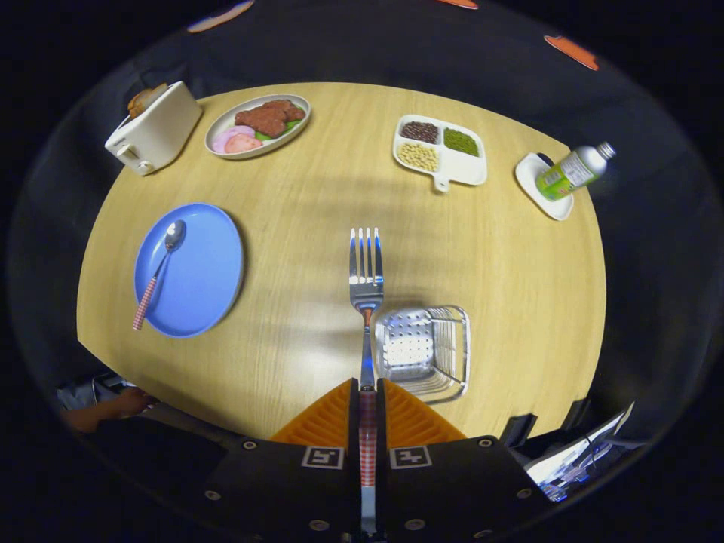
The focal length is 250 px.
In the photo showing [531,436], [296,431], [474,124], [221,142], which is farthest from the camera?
[474,124]

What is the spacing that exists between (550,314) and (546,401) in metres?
0.17

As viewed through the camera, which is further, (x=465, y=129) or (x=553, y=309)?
(x=465, y=129)

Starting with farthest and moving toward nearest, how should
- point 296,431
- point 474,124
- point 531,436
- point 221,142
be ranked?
point 474,124 > point 221,142 > point 531,436 > point 296,431

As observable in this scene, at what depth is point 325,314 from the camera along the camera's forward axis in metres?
0.29

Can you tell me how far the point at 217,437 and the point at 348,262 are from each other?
0.35m

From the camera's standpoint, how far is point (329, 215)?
1.048 feet

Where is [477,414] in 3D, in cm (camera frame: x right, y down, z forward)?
(15.9, 22.6, 26.0)

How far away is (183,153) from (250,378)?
0.50 meters

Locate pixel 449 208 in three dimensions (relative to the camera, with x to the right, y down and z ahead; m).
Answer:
(0.122, -0.103, 0.324)

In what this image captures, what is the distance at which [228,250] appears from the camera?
0.974 feet

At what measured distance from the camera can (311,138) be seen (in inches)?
13.80

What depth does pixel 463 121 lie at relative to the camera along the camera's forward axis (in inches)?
14.85

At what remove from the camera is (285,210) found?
0.32 m

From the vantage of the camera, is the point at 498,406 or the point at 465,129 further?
the point at 465,129

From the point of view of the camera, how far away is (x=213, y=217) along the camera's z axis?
0.30 meters

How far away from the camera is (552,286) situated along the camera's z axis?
0.30 m

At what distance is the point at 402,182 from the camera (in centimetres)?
33.2

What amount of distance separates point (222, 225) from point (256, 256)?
0.07 m

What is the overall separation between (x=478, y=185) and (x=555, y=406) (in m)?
0.45

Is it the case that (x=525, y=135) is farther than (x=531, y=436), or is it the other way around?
(x=525, y=135)

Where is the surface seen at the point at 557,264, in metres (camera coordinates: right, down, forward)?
(0.320, -0.018, 0.312)

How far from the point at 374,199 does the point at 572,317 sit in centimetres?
38.9
